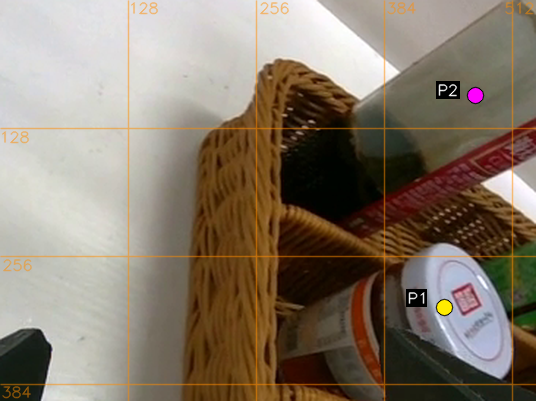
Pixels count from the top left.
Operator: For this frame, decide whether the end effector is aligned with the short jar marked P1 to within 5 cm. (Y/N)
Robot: N
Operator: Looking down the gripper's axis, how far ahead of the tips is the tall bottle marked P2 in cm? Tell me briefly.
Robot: 12.2 cm or so.
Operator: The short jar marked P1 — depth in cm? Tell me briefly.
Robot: Close to 22.6 cm.
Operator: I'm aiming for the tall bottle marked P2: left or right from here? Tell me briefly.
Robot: My answer: right.
